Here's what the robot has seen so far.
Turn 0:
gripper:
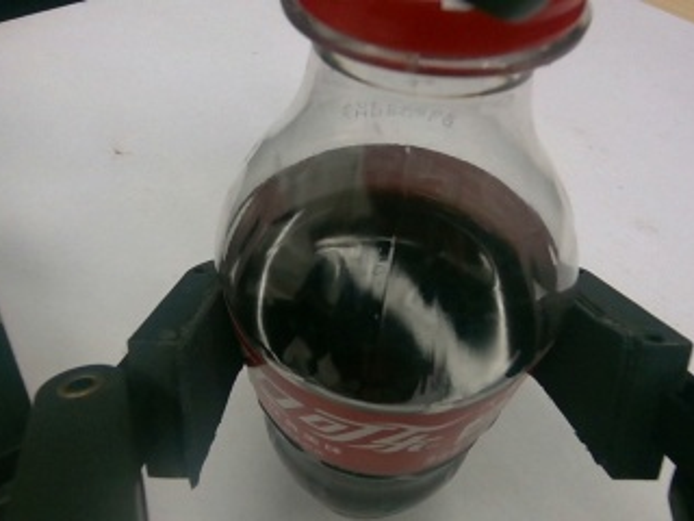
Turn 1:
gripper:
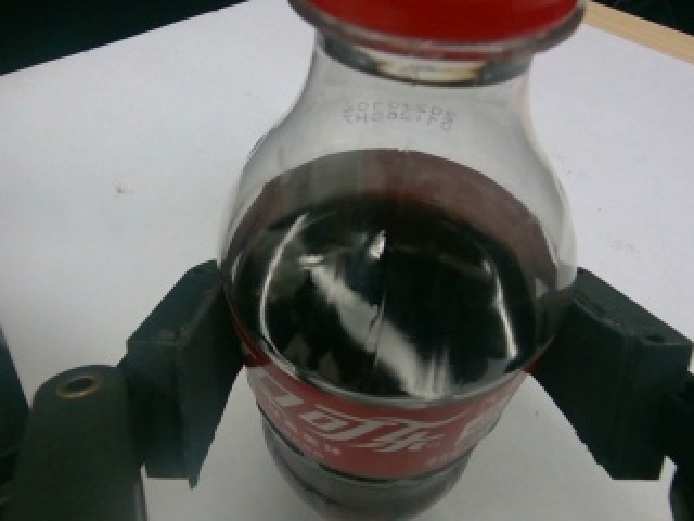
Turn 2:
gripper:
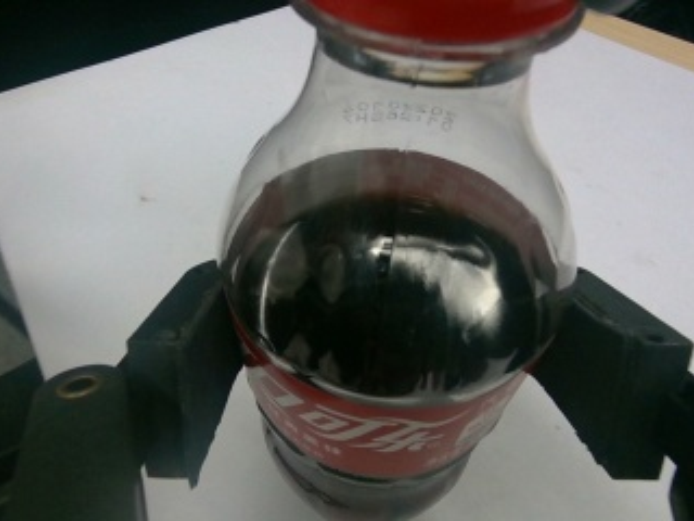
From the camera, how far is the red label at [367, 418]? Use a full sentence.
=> The red label at [367, 418] has a depth from the camera of 0.073 meters.
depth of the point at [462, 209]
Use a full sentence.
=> The camera sees the point at [462, 209] at a depth of 0.067 meters.
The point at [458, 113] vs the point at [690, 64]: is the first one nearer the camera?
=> Yes
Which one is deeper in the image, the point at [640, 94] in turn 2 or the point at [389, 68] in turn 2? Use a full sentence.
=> From the camera's viewpoint, the farther of the point at [389, 68] in turn 2 and the point at [640, 94] in turn 2 is the point at [640, 94] in turn 2.
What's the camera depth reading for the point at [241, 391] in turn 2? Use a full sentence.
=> The depth of the point at [241, 391] in turn 2 is 0.202 meters.
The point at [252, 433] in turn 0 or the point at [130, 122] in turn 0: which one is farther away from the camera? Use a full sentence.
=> Between the point at [252, 433] in turn 0 and the point at [130, 122] in turn 0, the more distant from the lens is the point at [130, 122] in turn 0.
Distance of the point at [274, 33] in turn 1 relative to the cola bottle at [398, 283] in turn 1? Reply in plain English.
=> Straight-line distance, the cola bottle at [398, 283] in turn 1 to the point at [274, 33] in turn 1: 0.401 meters.
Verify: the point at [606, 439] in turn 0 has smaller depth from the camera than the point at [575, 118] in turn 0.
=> Yes
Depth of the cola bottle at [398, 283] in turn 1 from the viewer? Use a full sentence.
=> Along the camera's viewing axis, the cola bottle at [398, 283] in turn 1 is 0.067 meters out.
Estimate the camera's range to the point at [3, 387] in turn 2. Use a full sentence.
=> The point at [3, 387] in turn 2 lies at roughly 0.295 meters from the camera.
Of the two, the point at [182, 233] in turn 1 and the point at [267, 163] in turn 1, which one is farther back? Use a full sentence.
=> Of the point at [182, 233] in turn 1 and the point at [267, 163] in turn 1, the more remote from the camera is the point at [182, 233] in turn 1.
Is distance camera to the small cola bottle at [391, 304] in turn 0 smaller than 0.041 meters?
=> No
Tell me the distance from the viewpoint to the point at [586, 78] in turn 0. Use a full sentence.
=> Measured from the camera, the point at [586, 78] in turn 0 is 0.309 meters away.
